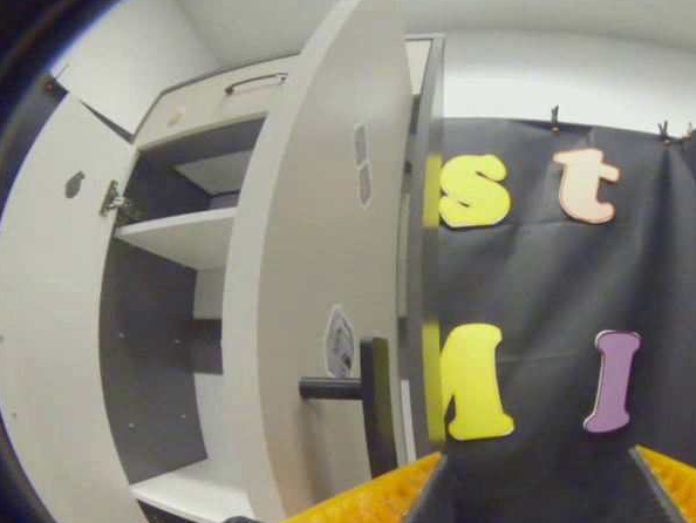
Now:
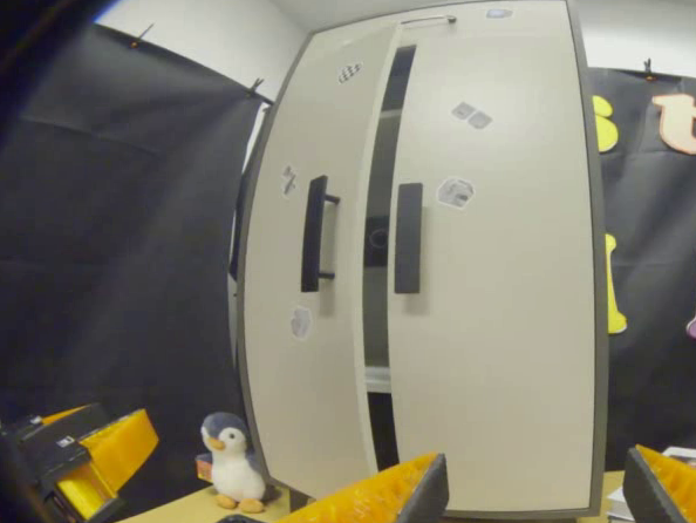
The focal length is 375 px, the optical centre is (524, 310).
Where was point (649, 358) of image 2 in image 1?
[539, 459]
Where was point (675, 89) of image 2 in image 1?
[582, 142]
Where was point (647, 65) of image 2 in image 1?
[554, 113]
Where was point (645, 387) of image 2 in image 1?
[536, 488]
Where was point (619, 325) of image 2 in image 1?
[505, 427]
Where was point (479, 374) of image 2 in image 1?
out of view
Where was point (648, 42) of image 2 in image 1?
[560, 87]
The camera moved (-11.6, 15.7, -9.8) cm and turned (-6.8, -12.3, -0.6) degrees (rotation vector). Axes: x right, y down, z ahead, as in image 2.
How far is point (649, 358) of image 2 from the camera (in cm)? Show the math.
Match in image 1: (539, 459)
Lens distortion: too large to triangulate
Estimated depth ≈ 93.2 cm
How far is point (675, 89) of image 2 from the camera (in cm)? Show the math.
Match in image 1: (582, 142)
Lens distortion: too large to triangulate
Estimated depth ≈ 94.8 cm
